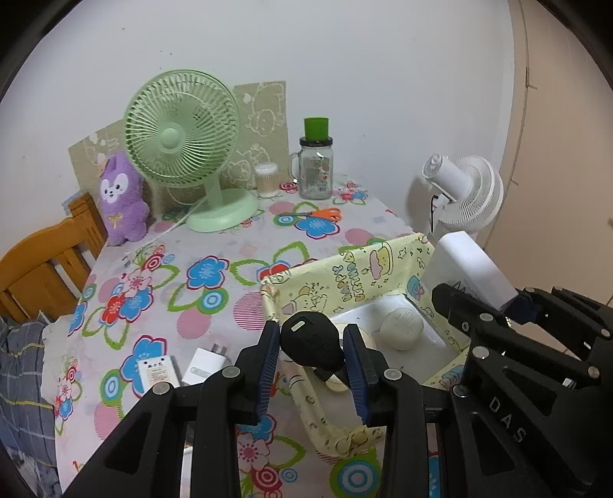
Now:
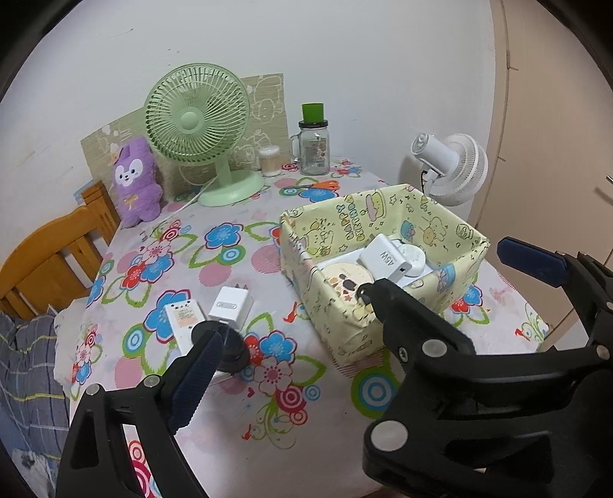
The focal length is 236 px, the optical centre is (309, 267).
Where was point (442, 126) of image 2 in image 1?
[456, 146]
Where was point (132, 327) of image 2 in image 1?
[109, 371]
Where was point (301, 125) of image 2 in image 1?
[302, 142]
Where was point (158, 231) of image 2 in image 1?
[142, 256]
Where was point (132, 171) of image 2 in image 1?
[117, 186]
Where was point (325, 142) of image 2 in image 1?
[328, 162]
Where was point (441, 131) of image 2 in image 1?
[455, 152]
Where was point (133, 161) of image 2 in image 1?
[118, 175]
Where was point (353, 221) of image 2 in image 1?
[352, 281]
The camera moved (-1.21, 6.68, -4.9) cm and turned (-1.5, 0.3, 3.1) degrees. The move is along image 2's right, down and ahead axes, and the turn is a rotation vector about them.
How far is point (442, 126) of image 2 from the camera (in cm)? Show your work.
In image 1: (456, 146)
Lens distortion: too large to triangulate
Depth ≈ 73.5 cm
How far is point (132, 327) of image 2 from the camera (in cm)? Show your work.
In image 1: (109, 371)
Lens distortion: too large to triangulate
Depth ≈ 26.8 cm
